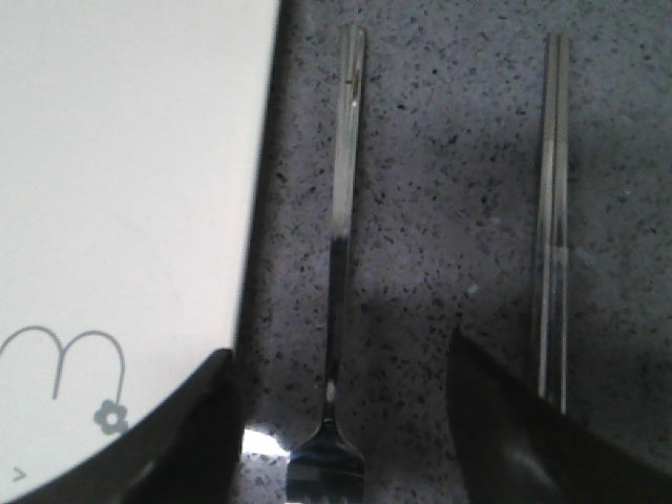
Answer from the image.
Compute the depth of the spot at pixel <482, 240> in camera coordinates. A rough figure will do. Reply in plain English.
The range from the camera to the spot at pixel <482, 240> is 17 centimetres.

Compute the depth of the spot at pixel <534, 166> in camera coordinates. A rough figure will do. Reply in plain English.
The range from the camera to the spot at pixel <534, 166> is 18 centimetres.

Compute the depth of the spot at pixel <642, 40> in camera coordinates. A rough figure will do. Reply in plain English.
The range from the camera to the spot at pixel <642, 40> is 18 centimetres.

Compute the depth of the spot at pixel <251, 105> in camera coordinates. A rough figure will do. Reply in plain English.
The range from the camera to the spot at pixel <251, 105> is 18 centimetres.

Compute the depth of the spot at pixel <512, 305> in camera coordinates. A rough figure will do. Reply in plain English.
The range from the camera to the spot at pixel <512, 305> is 17 centimetres.

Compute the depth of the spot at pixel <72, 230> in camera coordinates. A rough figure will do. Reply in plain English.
The range from the camera to the spot at pixel <72, 230> is 19 centimetres.

